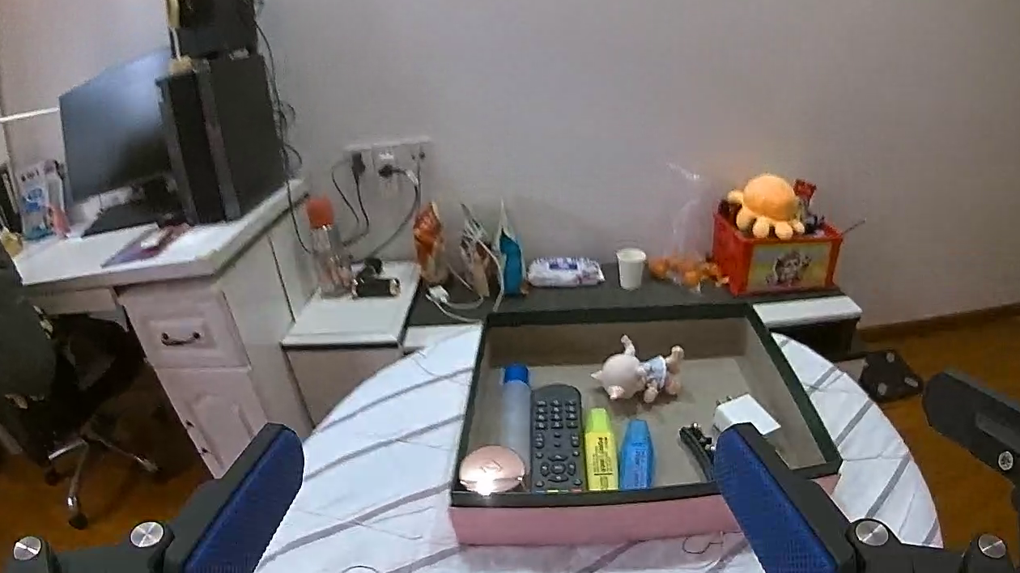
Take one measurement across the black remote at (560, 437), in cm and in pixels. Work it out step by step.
Physical size ≈ 4.1 cm
Endpoints: (531, 439), (582, 437)
Size in pixels = √((582 − 531)² + (439 − 437)²) = 51 px
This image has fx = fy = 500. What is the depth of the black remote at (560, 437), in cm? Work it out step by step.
Distance from the camera = focal length × physical size ÷ size in pixels = 500 × 4.1 ÷ 51 = 40.2 cm
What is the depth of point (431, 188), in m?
1.309
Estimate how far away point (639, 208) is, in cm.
130.3
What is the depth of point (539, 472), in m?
0.360
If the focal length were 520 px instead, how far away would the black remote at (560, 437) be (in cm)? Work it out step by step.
Distance from the camera = focal length × physical size ÷ size in pixels = 520 × 4.1 ÷ 51 = 41.8 cm
